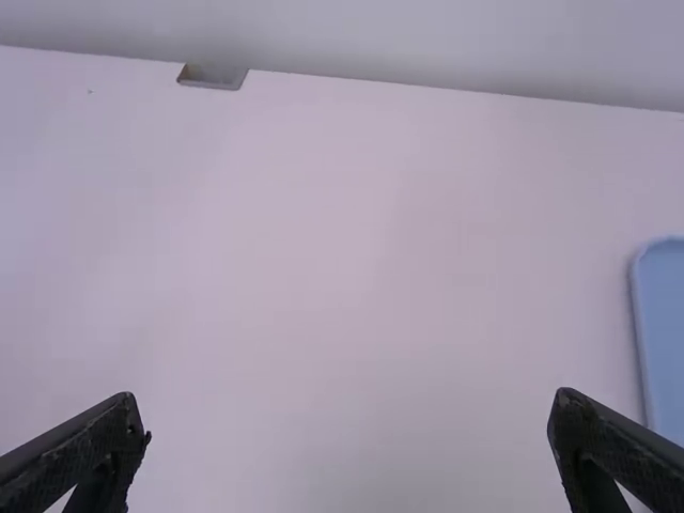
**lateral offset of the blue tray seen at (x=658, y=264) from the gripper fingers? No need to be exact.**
Right: 21 cm

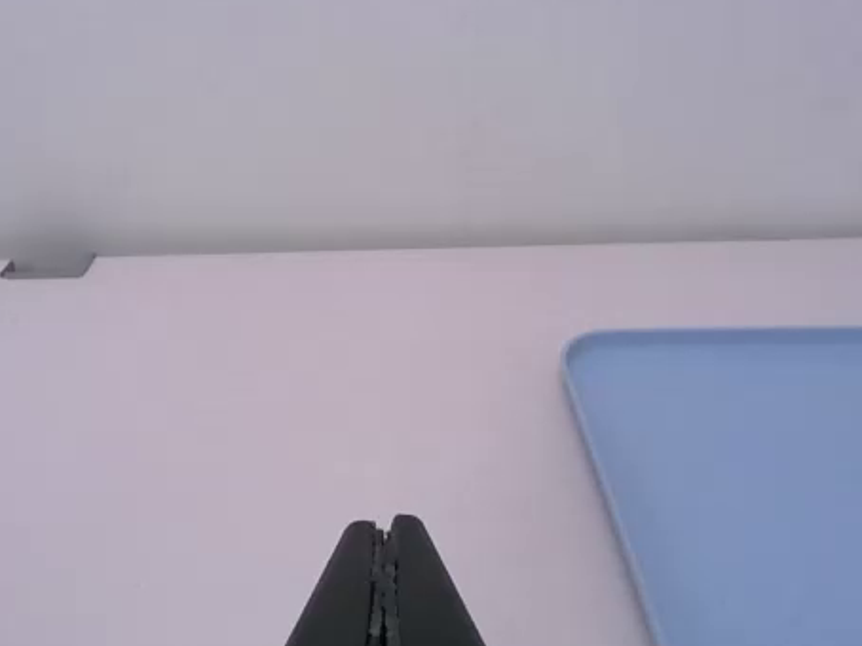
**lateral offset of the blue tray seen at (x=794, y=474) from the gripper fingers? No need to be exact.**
Right: 20 cm

